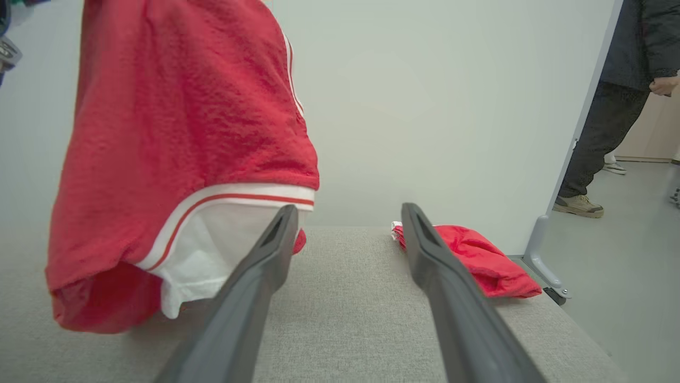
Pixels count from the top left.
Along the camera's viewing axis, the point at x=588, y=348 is 10.9 inches out.
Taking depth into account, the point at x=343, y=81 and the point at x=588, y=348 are 26.2 inches apart.
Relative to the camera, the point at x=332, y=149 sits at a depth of 29.3 inches.
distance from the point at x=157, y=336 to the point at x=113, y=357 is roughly 1.5 inches
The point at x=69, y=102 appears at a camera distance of 26.1 inches.
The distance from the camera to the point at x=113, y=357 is 9.2 inches.
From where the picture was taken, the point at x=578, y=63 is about 27.3 inches away.
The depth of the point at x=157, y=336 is 10.1 inches.
